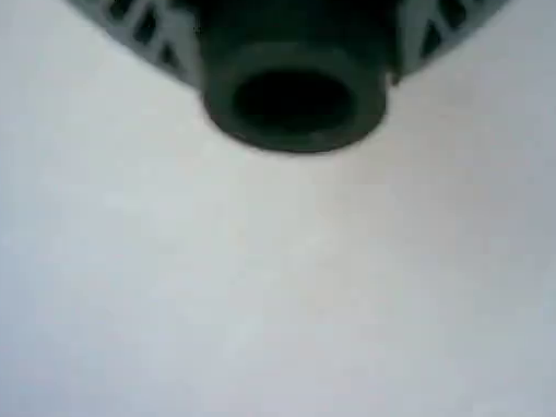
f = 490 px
I need to know if point [281, 9] is closer than 4 cm to the camera. Yes or no?

No

Next, the distance between point [311, 19] and the black sleeve at [293, 93].

2 cm

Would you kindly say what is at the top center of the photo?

It is a dark, round, tube-like part with a hollow opening.

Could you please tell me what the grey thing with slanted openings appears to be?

A curved, lattice-like frame

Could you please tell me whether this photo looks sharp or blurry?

Blurry, with soft focus

what depth is point [304, 16] at

7 cm

What is the distance between the camera and the black sleeve at [293, 93]?

9 cm

